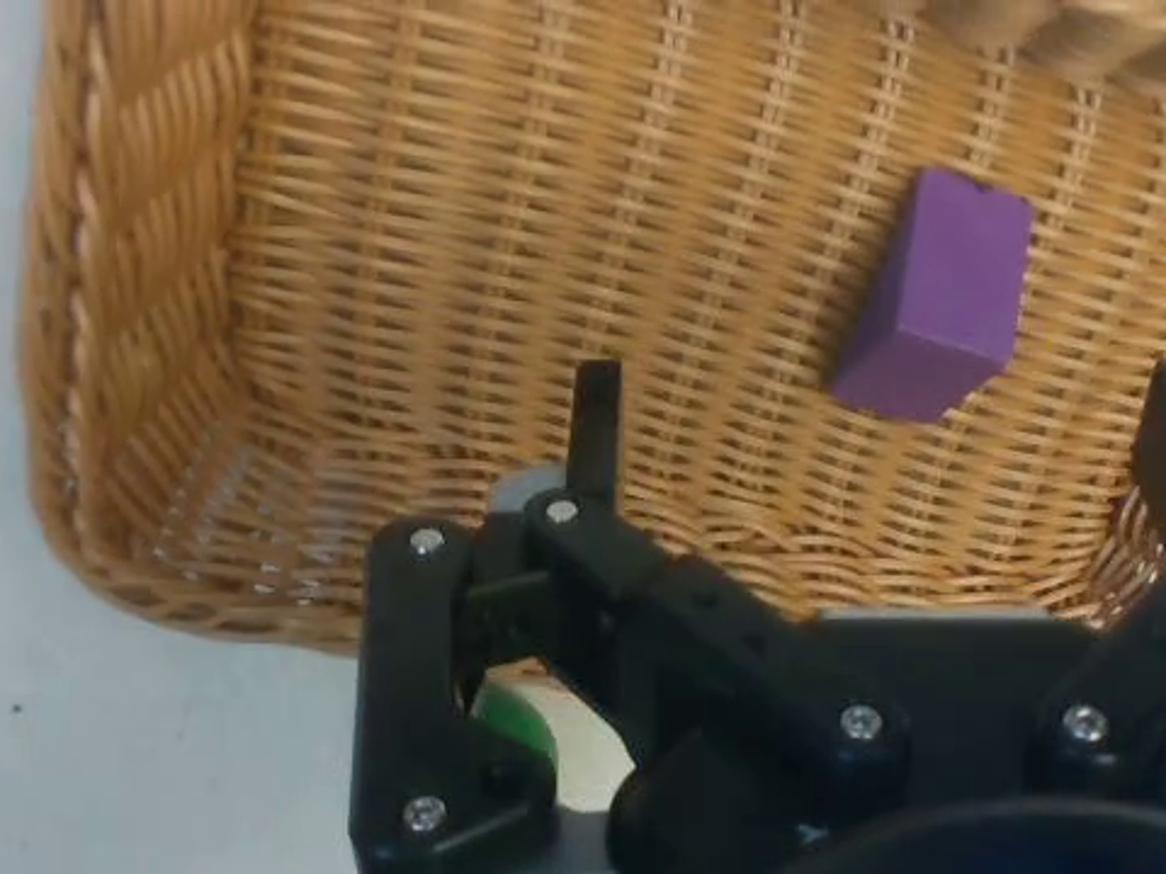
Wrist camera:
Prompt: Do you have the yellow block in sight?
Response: no

